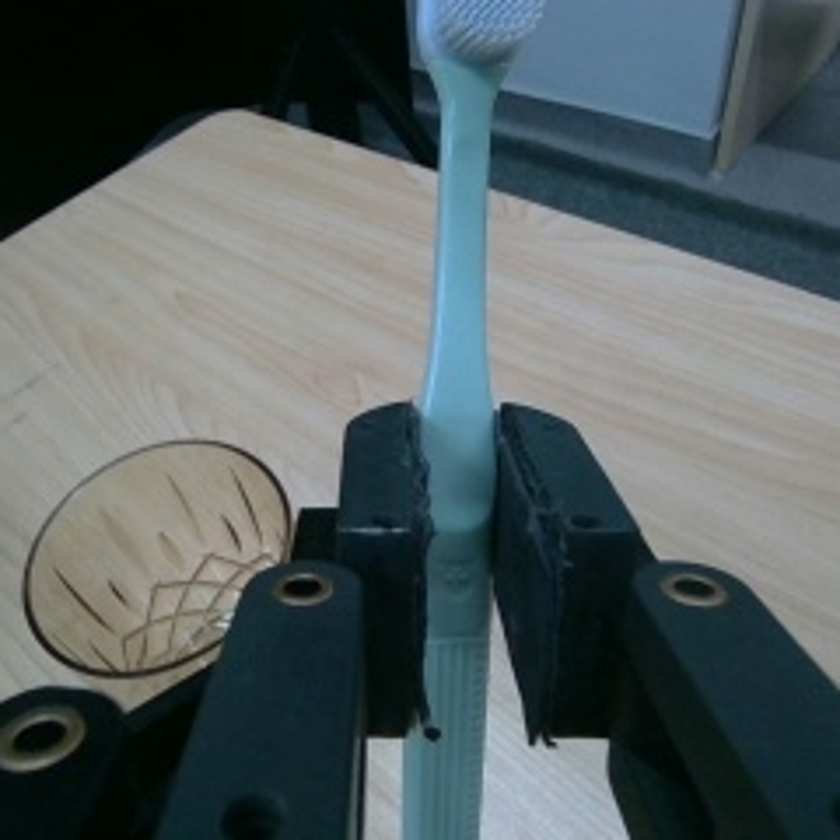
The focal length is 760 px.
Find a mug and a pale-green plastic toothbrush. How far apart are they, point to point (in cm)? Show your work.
Mug: pixel (159, 547), depth ≈ 26.0 cm
Pale-green plastic toothbrush: pixel (456, 316), depth ≈ 9.9 cm
Gap across the image ≈ 10.5 cm
Depth gap = 26.0 − 9.9 = 16.1 cm
Distance = √(gap across the image² + depth gap²) = √(10.5² + 16.1²) = 19.2 cm
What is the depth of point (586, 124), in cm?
157.2
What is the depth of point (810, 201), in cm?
137.5
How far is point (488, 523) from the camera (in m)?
0.101
